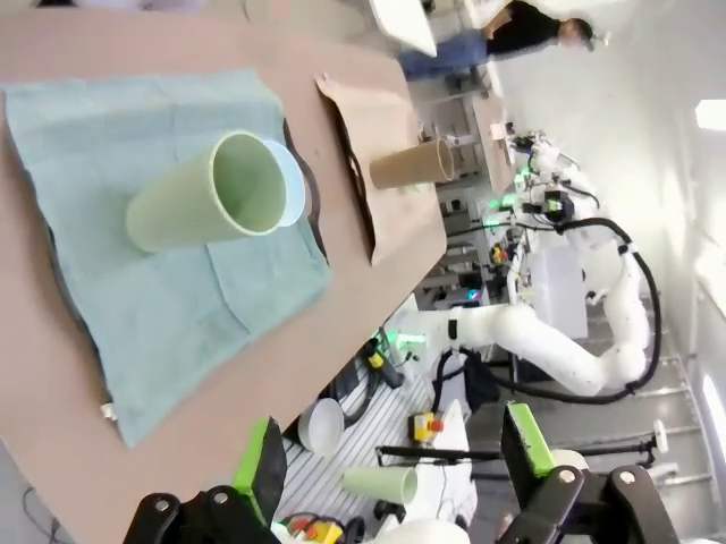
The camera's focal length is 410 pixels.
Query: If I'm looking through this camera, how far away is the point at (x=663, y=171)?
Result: 3578mm
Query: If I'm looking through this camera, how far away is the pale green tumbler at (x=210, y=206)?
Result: 284mm
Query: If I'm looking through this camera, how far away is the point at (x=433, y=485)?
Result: 1176mm
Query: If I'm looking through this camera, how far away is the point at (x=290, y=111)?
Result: 639mm
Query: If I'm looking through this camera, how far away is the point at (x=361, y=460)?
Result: 976mm
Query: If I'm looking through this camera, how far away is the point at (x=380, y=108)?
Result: 898mm
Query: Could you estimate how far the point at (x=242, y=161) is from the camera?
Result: 343mm
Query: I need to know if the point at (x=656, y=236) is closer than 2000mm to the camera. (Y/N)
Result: N
